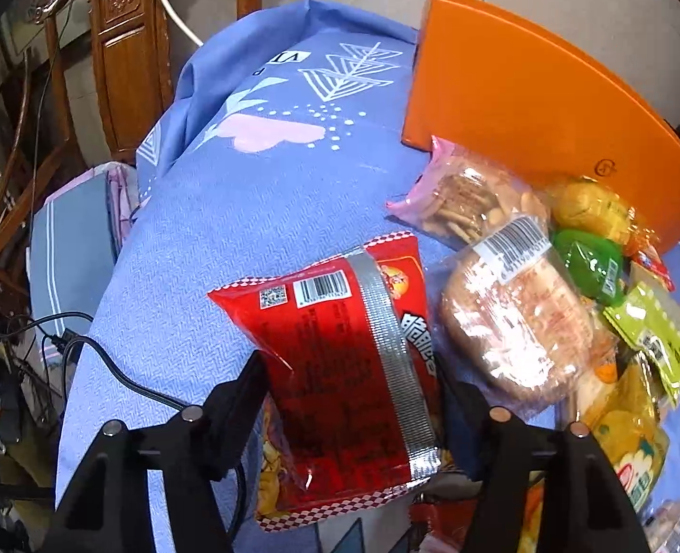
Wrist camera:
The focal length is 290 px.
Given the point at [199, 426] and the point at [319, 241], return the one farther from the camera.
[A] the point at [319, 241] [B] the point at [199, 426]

A

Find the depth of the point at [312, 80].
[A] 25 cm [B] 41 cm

A

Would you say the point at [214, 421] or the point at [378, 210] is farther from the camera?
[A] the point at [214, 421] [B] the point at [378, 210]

B

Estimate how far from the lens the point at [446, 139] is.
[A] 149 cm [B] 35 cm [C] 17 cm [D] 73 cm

C

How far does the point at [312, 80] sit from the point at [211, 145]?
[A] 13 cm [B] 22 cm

A

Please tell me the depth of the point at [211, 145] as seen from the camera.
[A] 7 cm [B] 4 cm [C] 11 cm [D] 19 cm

D

